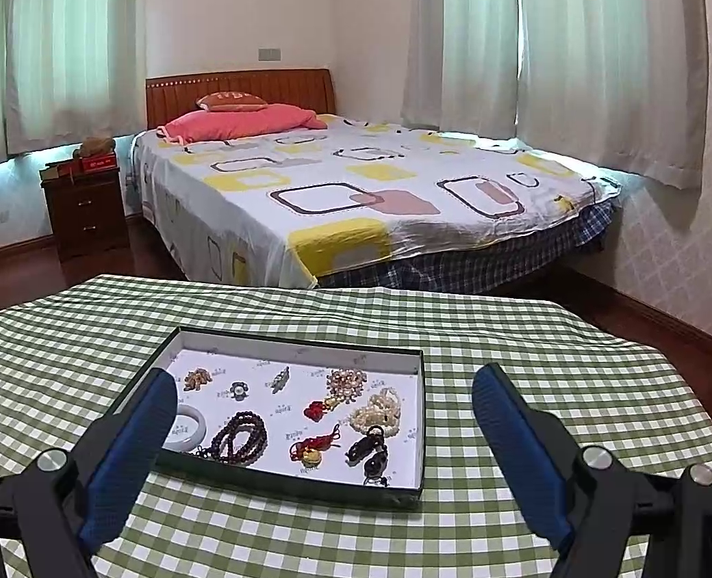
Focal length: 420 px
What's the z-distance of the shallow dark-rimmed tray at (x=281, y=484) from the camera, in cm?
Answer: ~34.3 cm
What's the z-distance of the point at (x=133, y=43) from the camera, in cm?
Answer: ~188.5 cm
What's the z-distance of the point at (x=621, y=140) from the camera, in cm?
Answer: ~133.6 cm
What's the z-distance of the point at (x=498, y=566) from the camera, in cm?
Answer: ~28.3 cm
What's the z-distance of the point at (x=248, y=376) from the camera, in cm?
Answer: ~50.4 cm
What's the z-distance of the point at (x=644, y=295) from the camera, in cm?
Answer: ~148.2 cm
